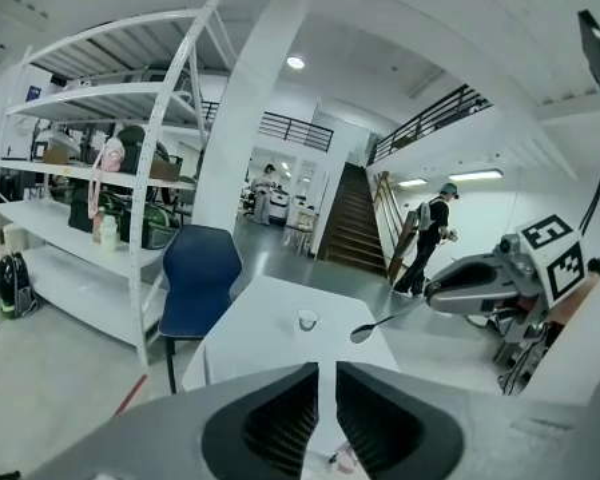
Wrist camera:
Input: Check if the spot at pixel (372,108) is closer to camera than the spot at pixel (464,171).
Output: No
Input: Quick one: depth of the spot at pixel (500,163)?
Output: 2.30 m
Input: In three-dimensional space, how far apart are the spot at pixel (340,104) and the spot at pixel (464,171)?
Output: 4.15 m
Input: What's the depth of the spot at pixel (340,104) in this frame?
Output: 5.51 m
